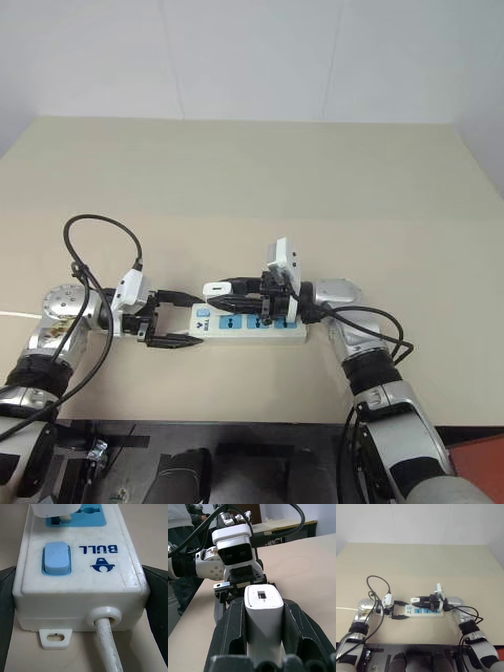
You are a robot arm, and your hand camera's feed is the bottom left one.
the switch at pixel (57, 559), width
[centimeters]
1.2
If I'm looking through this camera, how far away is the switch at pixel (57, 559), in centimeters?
9.2
